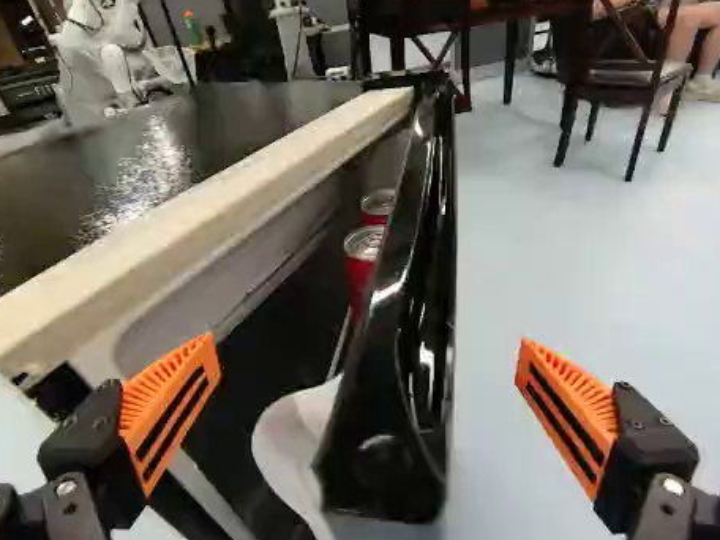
Prompt: So which is further, the spot at (615, 450) or the spot at (147, 280)?
Response: The spot at (147, 280)

Prompt: Along the viewing direction, how far away is the spot at (82, 157)?
Response: Approx. 355 millimetres

Prompt: Depth-wise, the spot at (179, 215) or the spot at (525, 259): which comes first?
Response: The spot at (179, 215)

Prompt: how far away is the spot at (633, 501) from the camera in this shot
Response: Approx. 104 millimetres

Prompt: What's the depth to the spot at (577, 119)?
Response: Approx. 2464 millimetres

